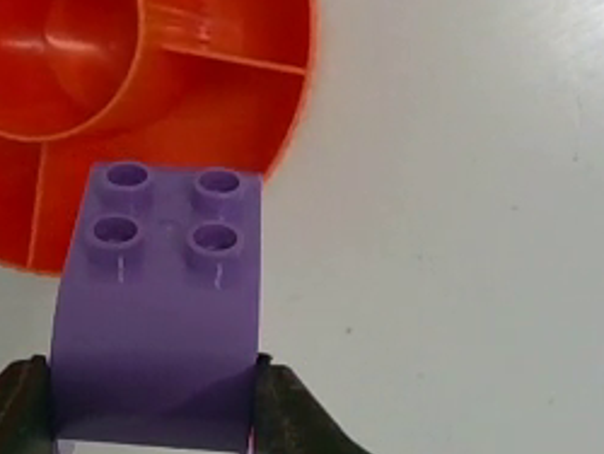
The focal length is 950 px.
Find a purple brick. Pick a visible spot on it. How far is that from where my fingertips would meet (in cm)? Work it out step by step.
Where the fingertips would meet: at (152, 387), depth ≈ 14.9 cm
Purple brick: at (155, 327), depth ≈ 14.9 cm
Ahead = object depth - fingertip depth = 14.9 - 14.9 = 0.0 cm
Right of the fingertips ≈ 0.0 cm
Down from the fingertips ≈ -0.9 cm
Straight-line distance = √(ahead² + right² + down²) = √(0.0² + 0.0² + (-0.9)²) = 0.9 cm
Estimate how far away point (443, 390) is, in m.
0.368
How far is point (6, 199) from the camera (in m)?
0.307
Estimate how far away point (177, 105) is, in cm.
30.8
